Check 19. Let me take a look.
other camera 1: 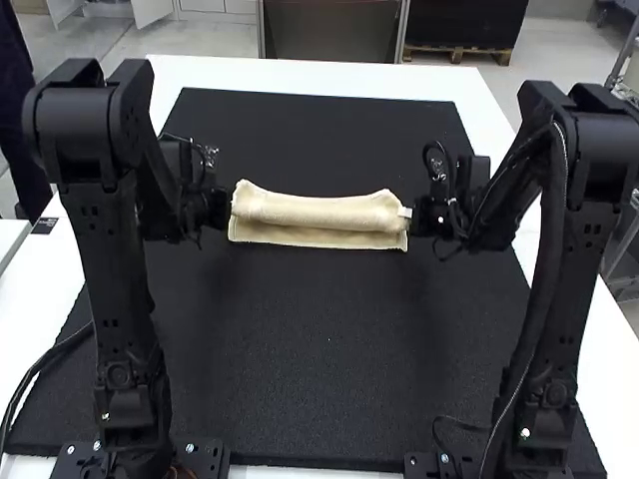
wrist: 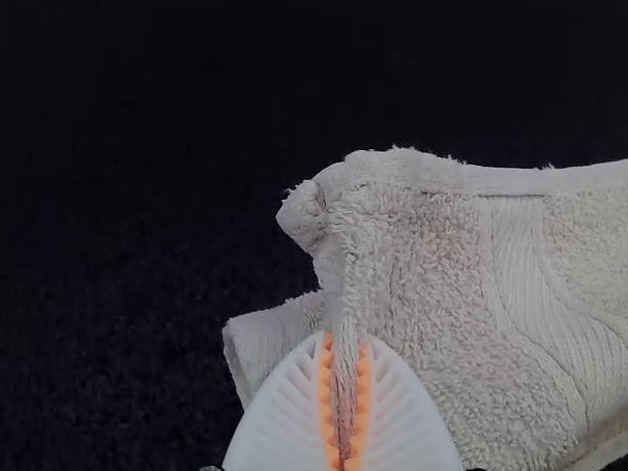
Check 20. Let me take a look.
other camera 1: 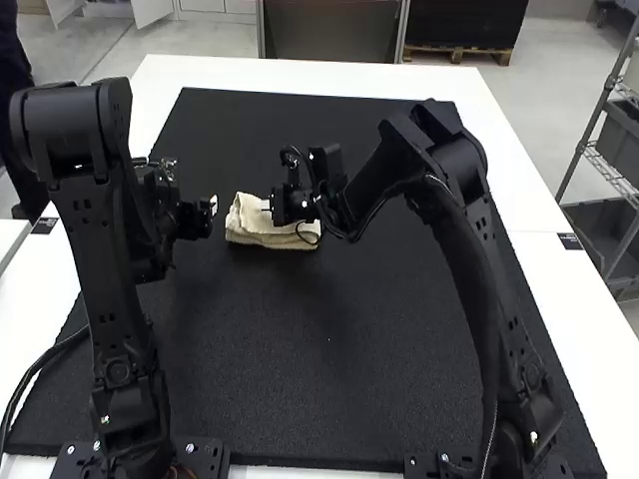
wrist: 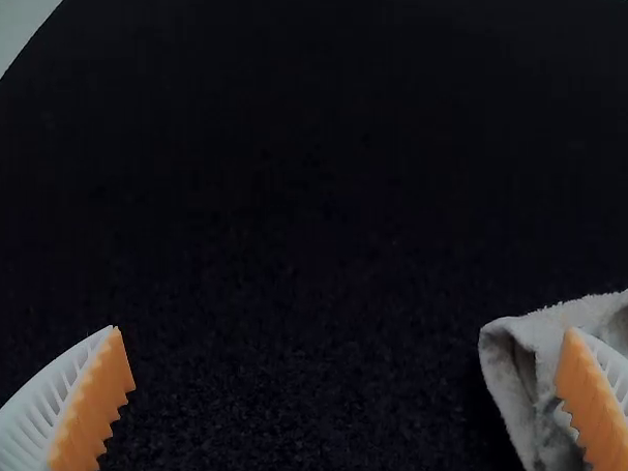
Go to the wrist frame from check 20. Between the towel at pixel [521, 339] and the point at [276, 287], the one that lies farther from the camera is the point at [276, 287].
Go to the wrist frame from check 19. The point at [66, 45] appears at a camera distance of 280mm.
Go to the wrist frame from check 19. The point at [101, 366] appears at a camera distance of 170mm.
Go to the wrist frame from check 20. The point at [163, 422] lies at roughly 175mm from the camera.
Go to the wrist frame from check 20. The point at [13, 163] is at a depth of 282mm.
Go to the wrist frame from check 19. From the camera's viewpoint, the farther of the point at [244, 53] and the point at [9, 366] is the point at [244, 53].
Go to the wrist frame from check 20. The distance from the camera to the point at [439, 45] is 406mm.
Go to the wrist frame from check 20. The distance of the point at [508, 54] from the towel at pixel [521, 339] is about 304mm.
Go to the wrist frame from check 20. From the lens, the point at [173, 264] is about 229mm away.
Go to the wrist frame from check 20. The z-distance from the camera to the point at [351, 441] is 174mm.
